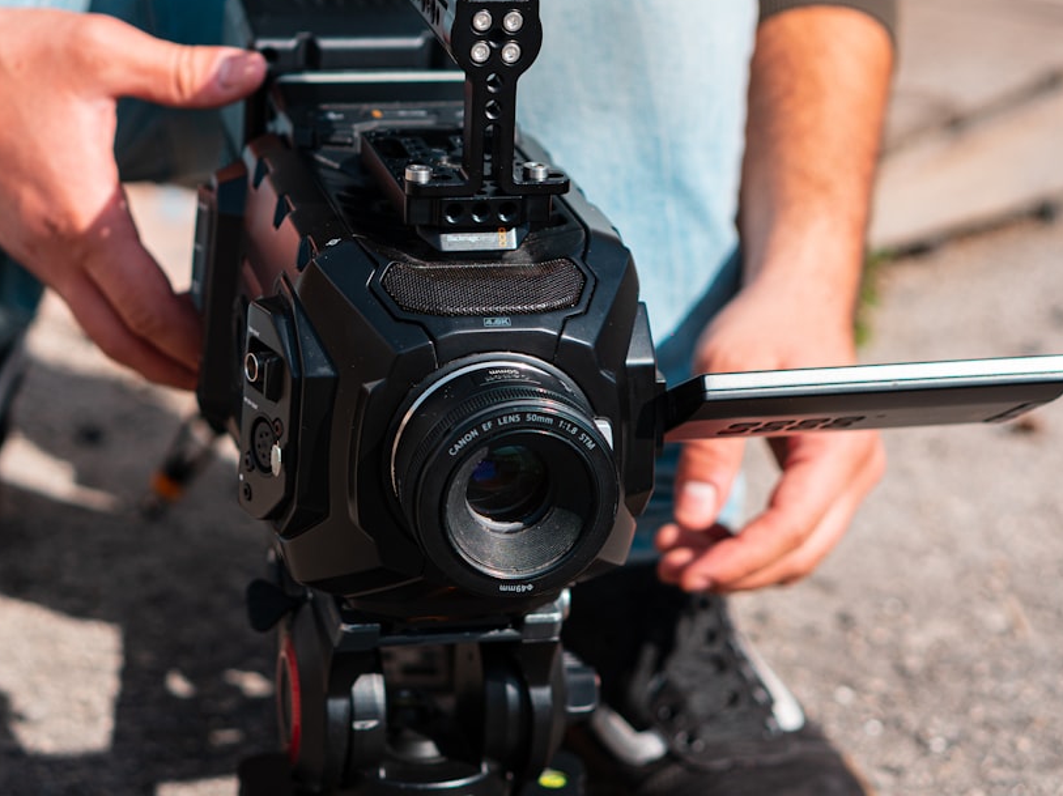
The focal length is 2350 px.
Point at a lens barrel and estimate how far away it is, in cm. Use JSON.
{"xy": [505, 476], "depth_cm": 77.5}
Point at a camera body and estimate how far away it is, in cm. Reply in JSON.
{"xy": [420, 305], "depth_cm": 75.7}
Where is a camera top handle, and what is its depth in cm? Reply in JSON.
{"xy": [479, 50], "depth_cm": 75.9}
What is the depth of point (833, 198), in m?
1.020
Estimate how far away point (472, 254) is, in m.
0.777
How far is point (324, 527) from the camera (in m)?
0.773
